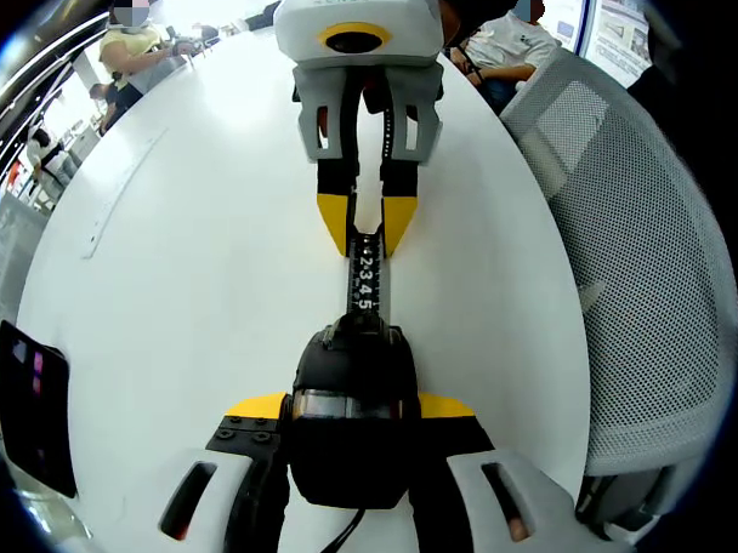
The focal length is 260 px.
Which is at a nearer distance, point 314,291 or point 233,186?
point 314,291

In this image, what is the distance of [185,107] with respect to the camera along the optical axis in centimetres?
36.8

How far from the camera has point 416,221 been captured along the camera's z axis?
21.0 centimetres

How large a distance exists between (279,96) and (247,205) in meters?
0.246

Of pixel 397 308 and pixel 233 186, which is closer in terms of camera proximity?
pixel 397 308

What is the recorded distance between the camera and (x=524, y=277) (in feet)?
0.612

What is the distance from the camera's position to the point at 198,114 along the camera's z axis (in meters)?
0.334

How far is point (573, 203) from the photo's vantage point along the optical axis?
0.690 feet

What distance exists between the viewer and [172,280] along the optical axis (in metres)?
0.188

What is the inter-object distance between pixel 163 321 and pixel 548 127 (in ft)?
1.563

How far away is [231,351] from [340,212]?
0.424 ft

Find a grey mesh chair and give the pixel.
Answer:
[658,285]

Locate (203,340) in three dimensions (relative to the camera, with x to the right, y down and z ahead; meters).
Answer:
(-0.130, 0.050, 0.167)

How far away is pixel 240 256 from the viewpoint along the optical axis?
0.200 meters

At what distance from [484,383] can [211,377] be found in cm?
19.9

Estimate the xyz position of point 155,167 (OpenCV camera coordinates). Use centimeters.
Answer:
(-33.2, -17.3, 27.1)

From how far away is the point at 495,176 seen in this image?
0.756 ft

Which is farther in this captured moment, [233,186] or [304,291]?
[233,186]

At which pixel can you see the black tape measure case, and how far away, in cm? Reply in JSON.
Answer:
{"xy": [352, 399], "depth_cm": 7.3}
